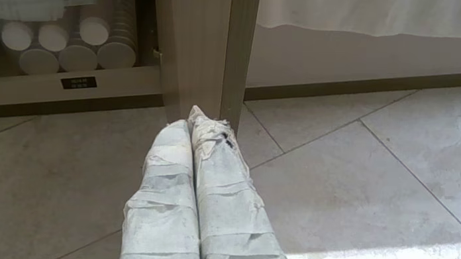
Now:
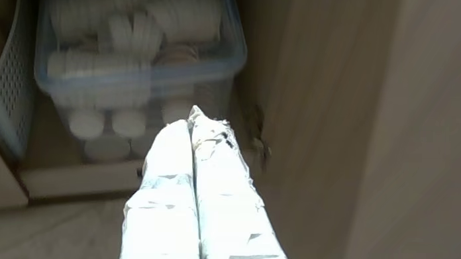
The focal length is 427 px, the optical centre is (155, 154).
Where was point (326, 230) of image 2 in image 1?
[176, 94]
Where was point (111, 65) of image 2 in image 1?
out of view
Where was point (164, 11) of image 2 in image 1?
out of view
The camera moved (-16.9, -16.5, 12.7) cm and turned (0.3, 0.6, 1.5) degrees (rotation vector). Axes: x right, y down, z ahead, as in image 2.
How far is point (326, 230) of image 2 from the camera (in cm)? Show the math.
Match in image 1: (176, 94)
Lens distortion: small
Without the rotation = (176, 94) rotated by (-0.3, -0.6, -1.5) degrees = (170, 96)
Disparity in x = 170 − 326 = -156 px
Pixels from centre = 170 − 155 = 15 px
Depth = (focal length × move right − pixels from centre × move ahead) / disparity = (427 × (-16.9) − 15 × 12.7) / (-156) = (-7216.3 − 190.5) / (-156) = -7406.8 / (-156) = 47.5 cm
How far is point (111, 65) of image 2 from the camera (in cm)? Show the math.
Match in image 1: out of view, so can't triangulate
Estimated depth ≈ 59.8 cm
